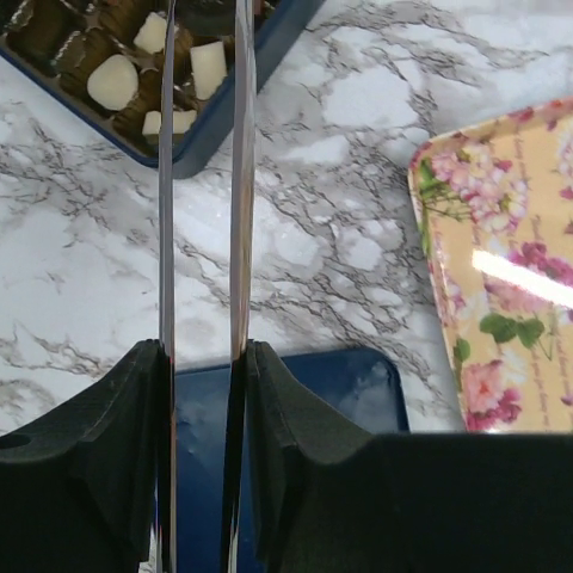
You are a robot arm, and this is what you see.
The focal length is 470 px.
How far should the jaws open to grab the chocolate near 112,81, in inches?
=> Approx. 1.3 in.
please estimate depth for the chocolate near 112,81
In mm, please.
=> Approx. 300 mm.
